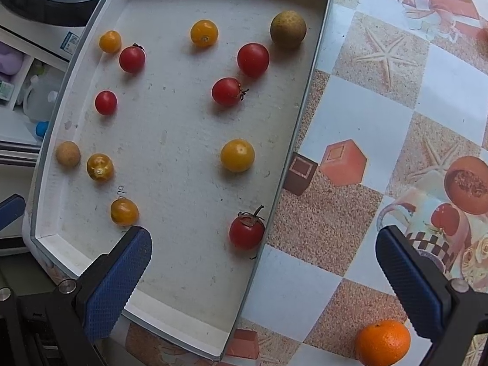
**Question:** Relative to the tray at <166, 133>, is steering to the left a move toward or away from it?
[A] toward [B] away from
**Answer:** A

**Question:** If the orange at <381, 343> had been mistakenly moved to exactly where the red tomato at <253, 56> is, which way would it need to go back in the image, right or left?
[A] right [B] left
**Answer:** A

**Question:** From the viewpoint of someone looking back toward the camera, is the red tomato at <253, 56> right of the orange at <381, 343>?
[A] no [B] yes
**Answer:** B

